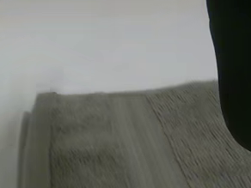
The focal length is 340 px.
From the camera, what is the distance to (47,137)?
276mm

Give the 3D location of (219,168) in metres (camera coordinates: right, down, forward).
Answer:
(0.066, 0.053, 0.250)

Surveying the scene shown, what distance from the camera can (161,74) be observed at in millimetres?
363

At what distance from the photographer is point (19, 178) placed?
23.9cm

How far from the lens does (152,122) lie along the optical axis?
29.5 cm

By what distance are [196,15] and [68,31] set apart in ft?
0.632

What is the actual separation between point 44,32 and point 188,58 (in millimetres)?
205

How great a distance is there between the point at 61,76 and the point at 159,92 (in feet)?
0.351

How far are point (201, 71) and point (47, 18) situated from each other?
0.265 m

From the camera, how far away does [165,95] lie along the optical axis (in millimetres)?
328

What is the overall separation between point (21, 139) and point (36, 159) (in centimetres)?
3.0

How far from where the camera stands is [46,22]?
0.499 meters

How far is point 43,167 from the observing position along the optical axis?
0.248 m

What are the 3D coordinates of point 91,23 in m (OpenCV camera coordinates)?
(-0.050, -0.104, 0.491)

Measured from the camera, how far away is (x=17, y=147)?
0.266 m

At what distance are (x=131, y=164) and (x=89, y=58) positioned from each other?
0.179 m

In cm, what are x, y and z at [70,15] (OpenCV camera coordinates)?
(-8.7, -12.6, 52.6)

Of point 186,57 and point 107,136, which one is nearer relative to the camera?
point 107,136

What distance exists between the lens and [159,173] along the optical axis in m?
0.244
